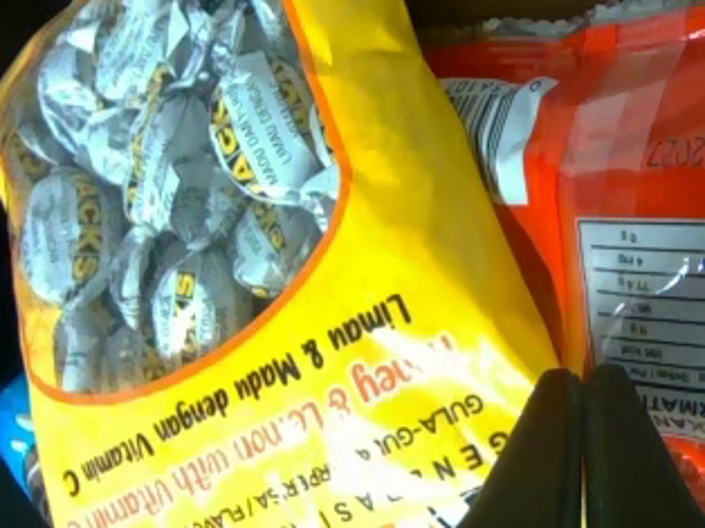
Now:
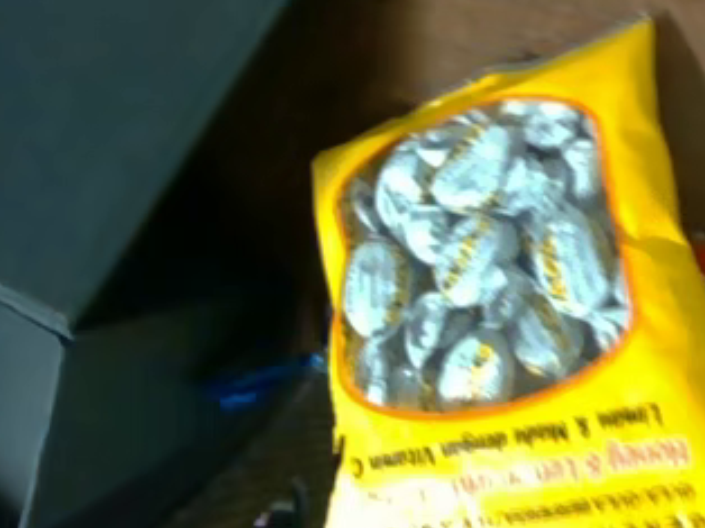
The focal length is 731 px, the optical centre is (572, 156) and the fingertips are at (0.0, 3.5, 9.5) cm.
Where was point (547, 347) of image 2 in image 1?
[262, 256]
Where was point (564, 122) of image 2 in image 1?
out of view
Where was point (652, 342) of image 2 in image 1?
[373, 206]
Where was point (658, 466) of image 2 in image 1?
[422, 379]
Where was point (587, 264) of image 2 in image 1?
[271, 122]
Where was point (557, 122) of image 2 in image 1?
out of view
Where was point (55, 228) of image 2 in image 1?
out of view
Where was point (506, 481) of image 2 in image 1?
[242, 454]
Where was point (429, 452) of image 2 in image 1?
[144, 440]
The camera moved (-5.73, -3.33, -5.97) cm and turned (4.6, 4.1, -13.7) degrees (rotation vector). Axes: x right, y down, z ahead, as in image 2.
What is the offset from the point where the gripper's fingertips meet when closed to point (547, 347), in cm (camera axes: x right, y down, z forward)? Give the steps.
Match in image 1: (262, 256)
Lens distortion: small
With the camera's turn undone = (262, 256) rotated by (-4.6, -4.1, 13.7) degrees = (172, 234)
Shift in x = 172 - 547 = -375 px
Pixels from centre = 172 - 572 = -400 px
Depth = (focal length * move right - pixels from centre * move ahead) / shift = (731 * (-5.73) - (-400) * (-5.97)) / (-375) = (-4188.63 - 2388) / (-375) = -6576.63 / (-375) = 17.5 cm
Right of the camera = (x - centre x) * depth / focal length = (547 - 572) * 17.5 / 731 = -0.6 cm
Down from the camera = (y - centre y) * depth / focal length = (347 - 156) * 17.5 / 731 = 4.6 cm
Offset = (right, down, depth) - fingertips = (-0.6, 4.6, 17.5) - (0.0, 3.5, 9.5) = (-0.6, 1.1, 8.0) cm
If I closed now, would that point be between the fingertips? no
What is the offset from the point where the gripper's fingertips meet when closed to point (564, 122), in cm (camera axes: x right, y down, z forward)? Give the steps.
Match in image 1: out of view, so can't triangulate
Depth: about 19.3 cm
Right of the camera = (x - centre x) * depth / focal length = (564 - 572) * 19.3 / 731 = -0.2 cm
Down from the camera = (y - centre y) * depth / focal length = (122 - 156) * 19.3 / 731 = -0.9 cm
Offset = (right, down, depth) - fingertips = (-0.2, -0.9, 19.3) - (0.0, 3.5, 9.5) = (-0.2, -4.4, 9.8) cm
If I closed now, would that point be between the fingertips? no
